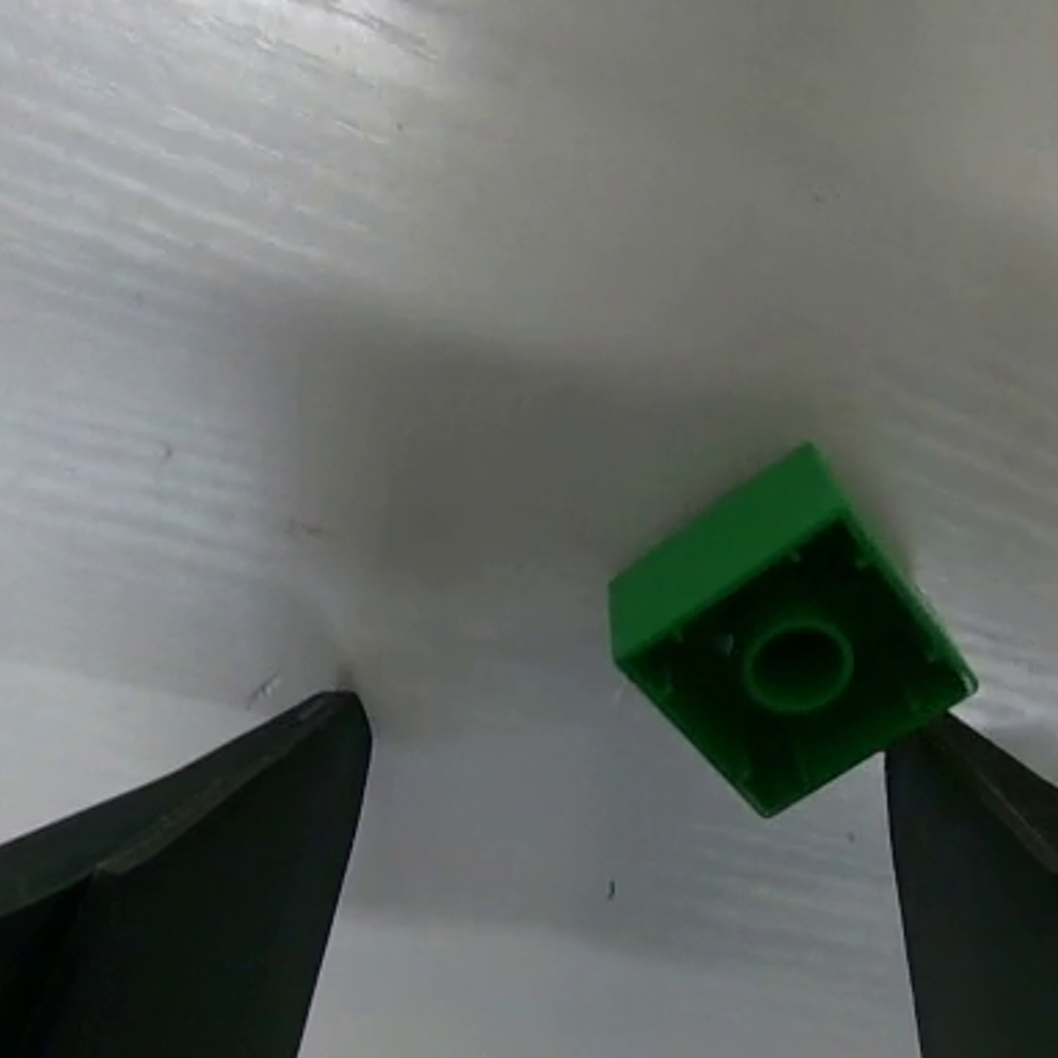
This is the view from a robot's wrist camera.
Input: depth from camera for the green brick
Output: It's about 12.4 centimeters away.
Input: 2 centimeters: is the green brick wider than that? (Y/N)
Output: Y
